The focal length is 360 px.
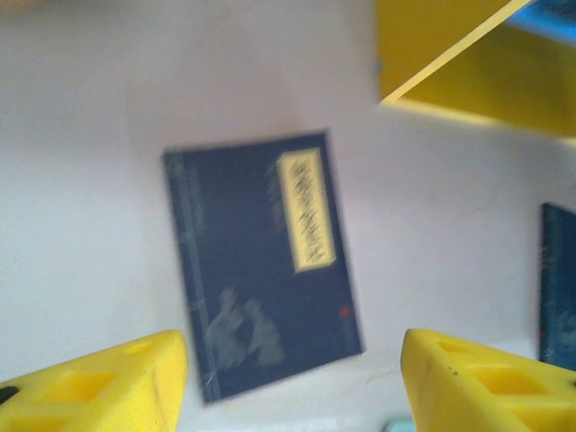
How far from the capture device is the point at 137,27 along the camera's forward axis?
0.904ft

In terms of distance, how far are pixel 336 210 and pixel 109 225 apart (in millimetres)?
171

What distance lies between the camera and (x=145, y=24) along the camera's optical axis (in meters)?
0.278

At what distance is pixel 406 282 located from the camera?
32.7 cm

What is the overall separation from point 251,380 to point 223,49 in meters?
0.266

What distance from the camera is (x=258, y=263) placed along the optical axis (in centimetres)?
27.2

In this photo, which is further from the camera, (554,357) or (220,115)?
(554,357)

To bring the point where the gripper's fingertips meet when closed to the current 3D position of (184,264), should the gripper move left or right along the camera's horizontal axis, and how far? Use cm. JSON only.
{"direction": "left", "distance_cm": 7.7}

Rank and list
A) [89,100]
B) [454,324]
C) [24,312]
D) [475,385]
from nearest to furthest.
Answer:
[475,385], [24,312], [89,100], [454,324]

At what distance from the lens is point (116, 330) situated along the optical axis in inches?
9.28

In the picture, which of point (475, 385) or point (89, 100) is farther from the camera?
point (89, 100)

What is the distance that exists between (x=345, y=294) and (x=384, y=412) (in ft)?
0.352

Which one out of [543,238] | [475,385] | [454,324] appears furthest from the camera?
[543,238]

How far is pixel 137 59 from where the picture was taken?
0.271 m

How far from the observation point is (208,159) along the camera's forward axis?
0.894ft

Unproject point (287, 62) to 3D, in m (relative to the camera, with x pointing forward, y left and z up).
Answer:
(0.321, 0.001, 0.139)

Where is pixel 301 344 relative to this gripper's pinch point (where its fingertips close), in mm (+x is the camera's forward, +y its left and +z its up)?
(180, -9, -65)

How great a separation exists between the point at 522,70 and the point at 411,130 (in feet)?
0.645

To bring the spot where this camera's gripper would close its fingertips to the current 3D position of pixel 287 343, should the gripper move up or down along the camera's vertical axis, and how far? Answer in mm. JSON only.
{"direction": "down", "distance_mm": 63}

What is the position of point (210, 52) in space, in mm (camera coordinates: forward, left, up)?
(295, 66, 136)

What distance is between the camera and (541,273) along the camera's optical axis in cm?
39.5

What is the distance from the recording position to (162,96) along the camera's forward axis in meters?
0.274

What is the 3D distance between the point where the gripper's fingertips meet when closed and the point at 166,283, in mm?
182

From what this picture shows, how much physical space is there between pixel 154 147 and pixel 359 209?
0.181 m

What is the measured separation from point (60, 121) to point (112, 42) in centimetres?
7.4

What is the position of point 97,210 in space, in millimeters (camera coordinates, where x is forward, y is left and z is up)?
(244, 132, 4)
